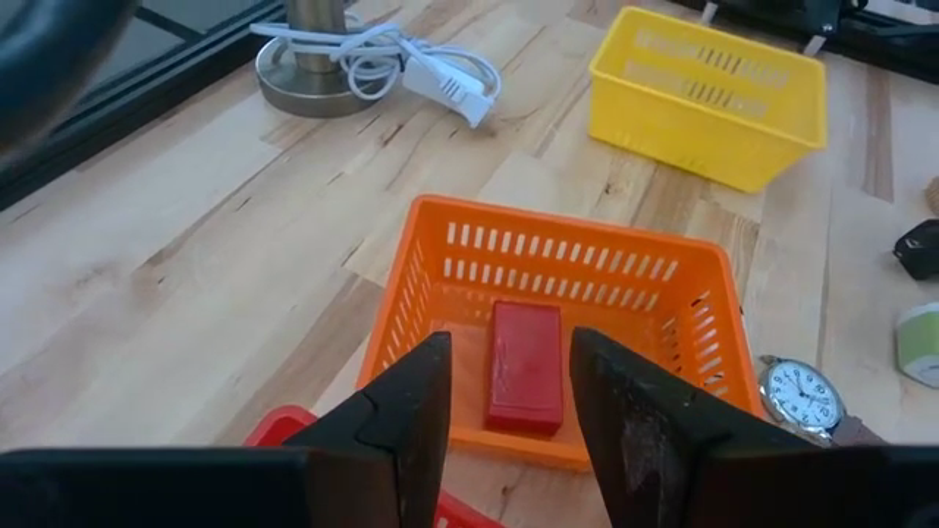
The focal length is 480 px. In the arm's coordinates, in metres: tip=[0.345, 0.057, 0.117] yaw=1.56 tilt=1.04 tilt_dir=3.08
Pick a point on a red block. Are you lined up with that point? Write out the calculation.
Red block: pixel (524, 365)
Going straight down, the gripper lands at: (471, 497)
Offset right in the image ≈ 0.023 m
Offset up in the image ≈ 0.054 m
Image right, in the arm's axes = (cos(yaw), sin(yaw)) = (cos(1.56), sin(1.56)) = (0.011, 1.000)
Image up, in the arm's axes = (-sin(yaw), cos(yaw)) = (-1.000, 0.011)
Move = offset right * image right + offset up * image up = 0.023 * (0.011, 1.000) + 0.054 * (-1.000, 0.011) = (-0.054, 0.024) m
Goal = tip + move = (0.345, 0.057) + (-0.054, 0.024) = (0.291, 0.081) m
Length of the move = sqrt((-0.054)^2 + 0.024^2) = 0.059 m
Lined up (within 0.02 m)? 0.059 >= 0.02, so no
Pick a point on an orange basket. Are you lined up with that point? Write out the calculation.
Orange basket: pixel (691, 279)
Going straight down, the gripper lands at: (471, 497)
Offset right in the image ≈ 0.108 m
Offset up in the image ≈ 0.094 m
Image right, in the arm's axes = (cos(yaw), sin(yaw)) = (cos(1.56), sin(1.56)) = (0.011, 1.000)
Image up, in the arm's axes = (-sin(yaw), cos(yaw)) = (-1.000, 0.011)
Move = offset right * image right + offset up * image up = 0.108 * (0.011, 1.000) + 0.094 * (-1.000, 0.011) = (-0.093, 0.109) m
Goal = tip + move = (0.345, 0.057) + (-0.093, 0.109) = (0.252, 0.166) m
Length of the move = sqrt((-0.093)^2 + 0.109^2) = 0.143 m
Lined up (within 0.02 m)? 0.143 >= 0.02, so no
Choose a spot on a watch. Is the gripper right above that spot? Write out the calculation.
Watch: pixel (801, 396)
Going straight down, the gripper lands at: (471, 497)
Offset right in the image ≈ 0.169 m
Offset up in the image ≈ 0.049 m
Image right, in the arm's axes = (cos(yaw), sin(yaw)) = (cos(1.56), sin(1.56)) = (0.011, 1.000)
Image up, in the arm's axes = (-sin(yaw), cos(yaw)) = (-1.000, 0.011)
Move = offset right * image right + offset up * image up = 0.169 * (0.011, 1.000) + 0.049 * (-1.000, 0.011) = (-0.047, 0.170) m
Goal = tip + move = (0.345, 0.057) + (-0.047, 0.170) = (0.298, 0.227) m
Length of the move = sqrt((-0.047)^2 + 0.170^2) = 0.176 m
Lined up (within 0.02 m)? 0.176 >= 0.02, so no
